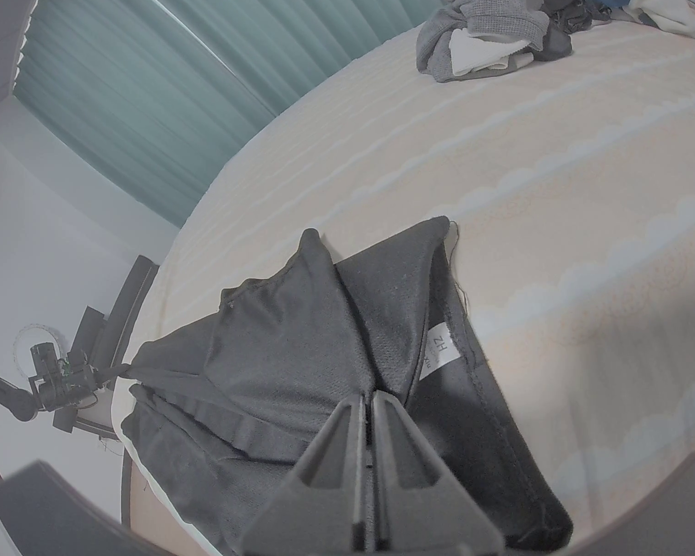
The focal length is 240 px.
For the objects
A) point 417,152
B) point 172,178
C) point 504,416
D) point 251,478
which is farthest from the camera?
point 172,178

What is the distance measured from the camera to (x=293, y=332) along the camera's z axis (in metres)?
0.162

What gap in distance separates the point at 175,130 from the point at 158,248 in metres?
1.171

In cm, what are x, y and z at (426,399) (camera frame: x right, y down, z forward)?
(3.4, 5.4, 9.4)

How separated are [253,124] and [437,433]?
1910 millimetres

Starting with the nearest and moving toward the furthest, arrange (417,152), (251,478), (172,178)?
(251,478) < (417,152) < (172,178)

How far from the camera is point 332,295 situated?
0.492 ft

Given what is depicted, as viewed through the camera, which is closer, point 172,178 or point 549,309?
point 549,309

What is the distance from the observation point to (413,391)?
0.319 ft

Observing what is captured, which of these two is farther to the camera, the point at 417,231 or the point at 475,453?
the point at 417,231

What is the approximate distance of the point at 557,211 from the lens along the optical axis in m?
0.101

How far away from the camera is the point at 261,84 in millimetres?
1207

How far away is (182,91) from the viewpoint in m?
1.184

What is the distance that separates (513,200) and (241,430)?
248 mm

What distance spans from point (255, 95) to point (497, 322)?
1.819 meters

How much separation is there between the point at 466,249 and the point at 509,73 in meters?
0.245

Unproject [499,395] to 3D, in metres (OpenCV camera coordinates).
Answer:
(0.061, 0.048, 0.079)

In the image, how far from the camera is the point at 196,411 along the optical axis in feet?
0.666

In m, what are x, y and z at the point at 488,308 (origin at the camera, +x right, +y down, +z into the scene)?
(0.069, 0.015, 0.105)

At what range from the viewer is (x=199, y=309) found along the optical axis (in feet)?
1.110

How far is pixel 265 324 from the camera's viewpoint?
191mm

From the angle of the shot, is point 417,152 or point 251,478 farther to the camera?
point 417,152

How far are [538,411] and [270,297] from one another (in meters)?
0.197
